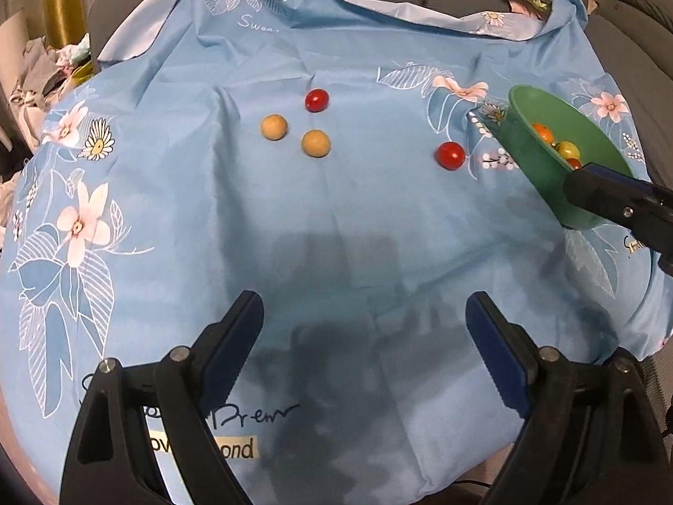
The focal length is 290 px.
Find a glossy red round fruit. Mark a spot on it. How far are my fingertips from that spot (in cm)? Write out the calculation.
Where the fingertips would meet: at (367, 292), depth ~ 13.1 cm
Glossy red round fruit: at (451, 155), depth ~ 27.5 cm
Forward = object depth - fingertip depth = 27.5 - 13.1 = 14.4 cm
Right of the fingertips ~ 8.4 cm
Down from the fingertips ~ -9.7 cm
Straight-line distance = sqrt(forward**2 + right**2 + down**2) = sqrt(14.4**2 + 8.4**2 + (-9.7)**2) = 19.3 cm
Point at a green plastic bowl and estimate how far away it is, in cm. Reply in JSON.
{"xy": [532, 105], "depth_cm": 33.1}
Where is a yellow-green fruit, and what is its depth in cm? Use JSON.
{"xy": [568, 151], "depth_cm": 32.9}
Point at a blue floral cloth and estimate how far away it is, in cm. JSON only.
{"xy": [155, 206], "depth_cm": 19.5}
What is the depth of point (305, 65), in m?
0.318
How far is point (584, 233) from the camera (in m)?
0.271
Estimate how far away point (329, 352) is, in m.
0.140
